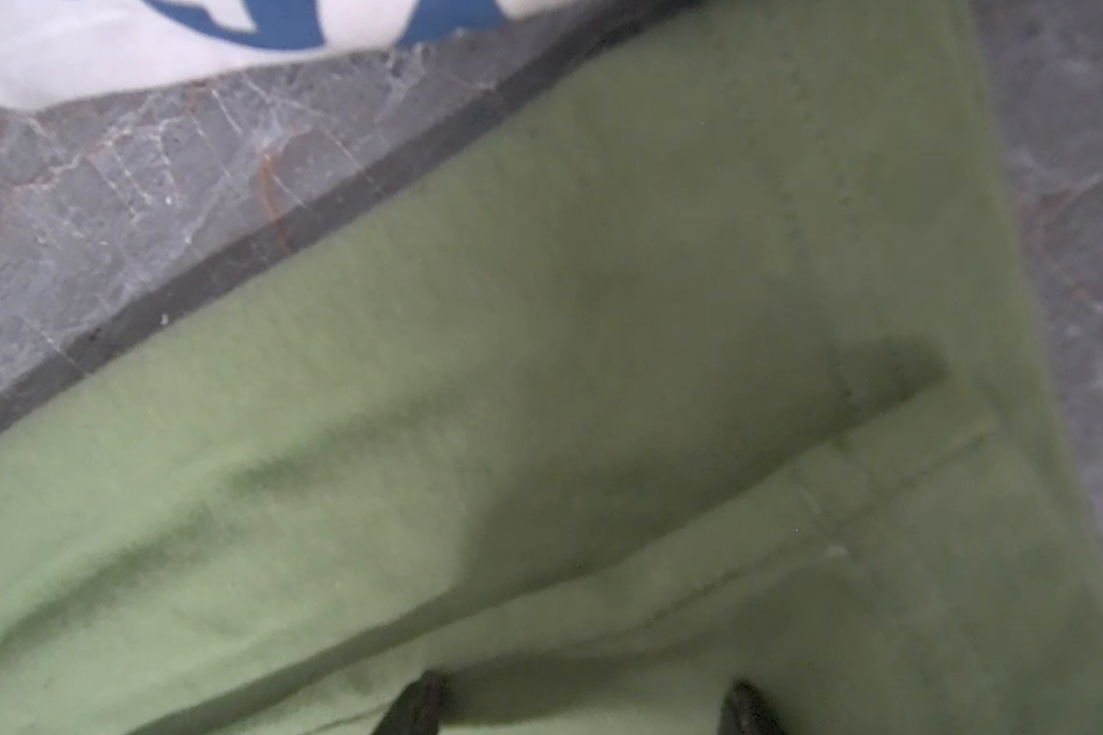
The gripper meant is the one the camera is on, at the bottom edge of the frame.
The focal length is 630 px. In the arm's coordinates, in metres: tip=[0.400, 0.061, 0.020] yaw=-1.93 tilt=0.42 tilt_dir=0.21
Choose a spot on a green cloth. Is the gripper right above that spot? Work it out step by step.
Green cloth: pixel (623, 432)
Where the gripper would land: (580, 708)
Error right in the picture ≈ 0.005 m
Error up in the picture ≈ 0.039 m
Picture right, in the arm's axes = (cos(yaw), sin(yaw)) = (cos(-1.93), sin(-1.93)) = (-0.352, -0.936)
Picture up, in the arm's axes = (-sin(yaw), cos(yaw)) = (0.936, -0.352)
Move = error right · picture right + error up · picture up = 0.005 · (-0.352, -0.936) + 0.039 · (0.936, -0.352) = (0.035, -0.018) m
New position = tip + move = (0.400, 0.061) + (0.035, -0.018) = (0.435, 0.043) m
Length of the move = √(0.035² + (-0.018)²) = 0.039 m
Lined up (within 0.02 m)? 0.039 ≥ 0.02, so no
